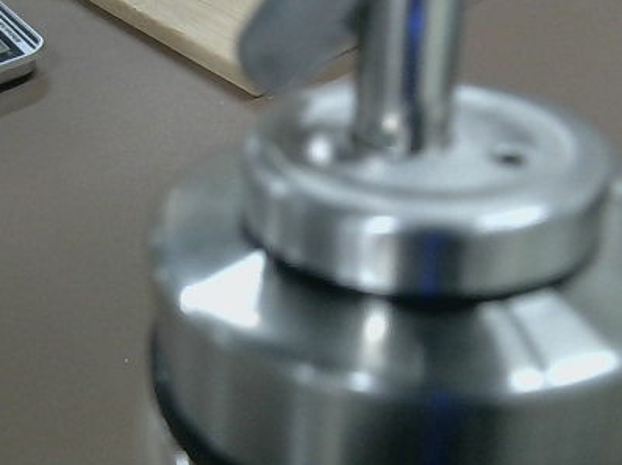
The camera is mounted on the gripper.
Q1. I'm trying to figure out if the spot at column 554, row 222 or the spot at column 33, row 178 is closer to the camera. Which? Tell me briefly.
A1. I'd say the spot at column 554, row 222.

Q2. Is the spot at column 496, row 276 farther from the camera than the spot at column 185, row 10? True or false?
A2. False.

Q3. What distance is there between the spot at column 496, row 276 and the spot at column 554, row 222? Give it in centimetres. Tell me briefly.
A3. I'd say 3.0 centimeters.

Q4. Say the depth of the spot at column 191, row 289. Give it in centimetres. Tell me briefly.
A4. Close to 22.3 centimeters.

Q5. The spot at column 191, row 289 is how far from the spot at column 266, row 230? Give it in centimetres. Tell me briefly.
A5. ~3.0 centimeters

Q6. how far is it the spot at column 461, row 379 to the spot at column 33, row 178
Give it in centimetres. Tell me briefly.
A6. Close to 30.6 centimeters.

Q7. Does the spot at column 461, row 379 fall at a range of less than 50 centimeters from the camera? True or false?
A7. True.

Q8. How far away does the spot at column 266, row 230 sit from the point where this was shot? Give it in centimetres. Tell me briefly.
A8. Looks like 22.0 centimeters.

